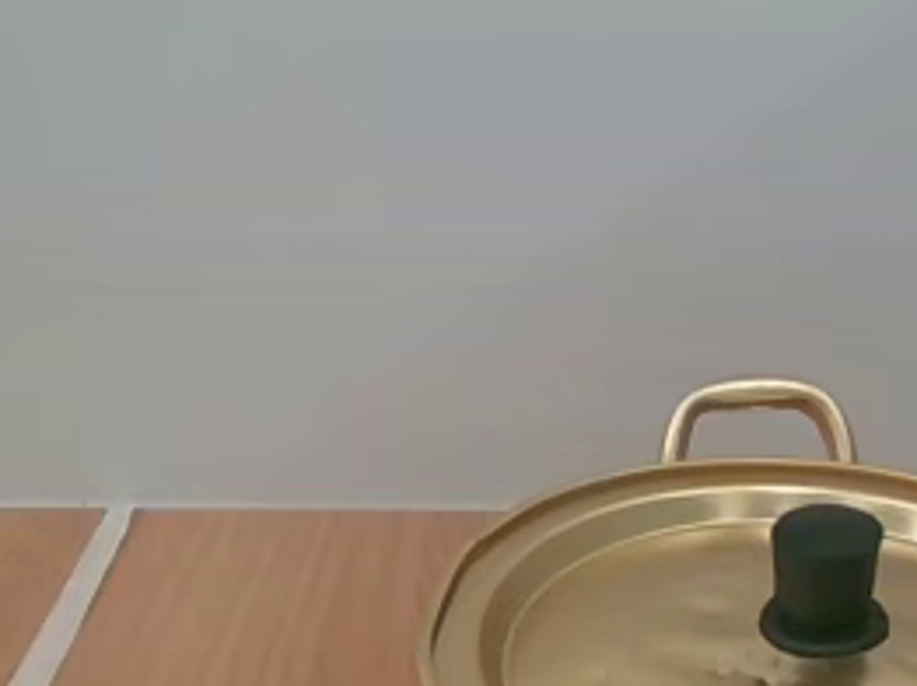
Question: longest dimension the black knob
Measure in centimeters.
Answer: 3.3

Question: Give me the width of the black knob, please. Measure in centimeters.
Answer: 2.0

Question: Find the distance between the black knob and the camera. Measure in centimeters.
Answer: 27.7

